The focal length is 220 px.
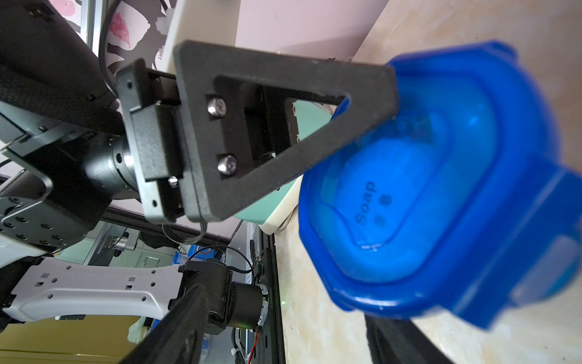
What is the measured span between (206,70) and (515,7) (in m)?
0.276

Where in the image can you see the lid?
(418, 186)

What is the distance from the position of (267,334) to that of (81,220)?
0.300 m

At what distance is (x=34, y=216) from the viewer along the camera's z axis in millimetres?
144

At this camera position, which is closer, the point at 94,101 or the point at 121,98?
the point at 121,98

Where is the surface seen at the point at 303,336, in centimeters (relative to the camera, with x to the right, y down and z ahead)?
(1.6, 18.7, 29.5)

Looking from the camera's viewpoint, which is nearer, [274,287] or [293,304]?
[293,304]

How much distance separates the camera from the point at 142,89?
8.1 centimetres

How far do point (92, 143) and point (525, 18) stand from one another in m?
0.351

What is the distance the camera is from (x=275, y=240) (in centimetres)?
45.6

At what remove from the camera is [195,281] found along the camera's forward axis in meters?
0.331

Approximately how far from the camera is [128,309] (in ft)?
0.990

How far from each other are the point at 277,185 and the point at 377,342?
6.7 cm

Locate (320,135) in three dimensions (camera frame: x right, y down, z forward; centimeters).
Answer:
(1.0, -1.5, 7.6)

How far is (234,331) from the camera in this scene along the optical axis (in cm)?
43.8

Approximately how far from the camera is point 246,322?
355 millimetres

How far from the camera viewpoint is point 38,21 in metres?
0.100
